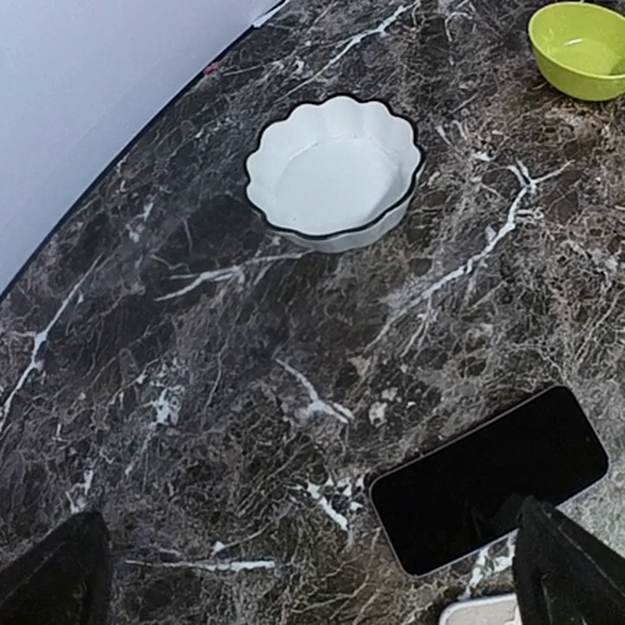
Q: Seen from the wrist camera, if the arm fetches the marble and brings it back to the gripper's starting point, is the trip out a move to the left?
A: Yes
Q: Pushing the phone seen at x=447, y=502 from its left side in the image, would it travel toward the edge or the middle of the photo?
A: The edge
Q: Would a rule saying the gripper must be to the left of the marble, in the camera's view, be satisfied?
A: No
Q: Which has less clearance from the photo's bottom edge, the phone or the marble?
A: The phone
